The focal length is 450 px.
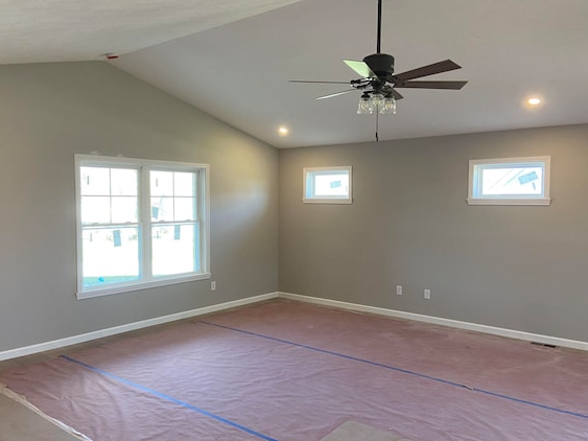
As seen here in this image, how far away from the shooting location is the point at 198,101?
5.89 metres

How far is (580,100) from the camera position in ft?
14.1

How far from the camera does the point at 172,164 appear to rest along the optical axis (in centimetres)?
588

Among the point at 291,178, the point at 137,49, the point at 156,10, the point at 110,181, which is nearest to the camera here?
the point at 156,10

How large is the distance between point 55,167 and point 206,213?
2.08 metres

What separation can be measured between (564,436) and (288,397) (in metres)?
1.99

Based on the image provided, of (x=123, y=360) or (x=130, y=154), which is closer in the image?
(x=123, y=360)

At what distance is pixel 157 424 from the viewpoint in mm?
3174

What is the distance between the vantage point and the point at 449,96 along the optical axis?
4.64 meters

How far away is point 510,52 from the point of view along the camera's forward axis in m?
3.66

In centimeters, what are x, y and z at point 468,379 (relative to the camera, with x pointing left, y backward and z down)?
(-157, -401, 144)

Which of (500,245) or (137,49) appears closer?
(137,49)

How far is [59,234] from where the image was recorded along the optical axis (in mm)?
4776

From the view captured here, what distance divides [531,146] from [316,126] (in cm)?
261

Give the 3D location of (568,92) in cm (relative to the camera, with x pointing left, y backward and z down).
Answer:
(-254, -418, -118)

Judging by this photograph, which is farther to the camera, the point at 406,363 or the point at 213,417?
the point at 406,363

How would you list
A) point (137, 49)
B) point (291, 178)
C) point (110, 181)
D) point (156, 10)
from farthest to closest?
point (291, 178) > point (110, 181) > point (137, 49) > point (156, 10)

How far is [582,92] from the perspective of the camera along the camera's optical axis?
414 cm

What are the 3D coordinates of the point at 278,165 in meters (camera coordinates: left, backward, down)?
(0.26, -7.43, -0.90)

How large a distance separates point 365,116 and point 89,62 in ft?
10.5

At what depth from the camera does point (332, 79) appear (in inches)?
183

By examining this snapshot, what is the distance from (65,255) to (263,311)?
2750mm

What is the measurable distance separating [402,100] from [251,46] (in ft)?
5.79
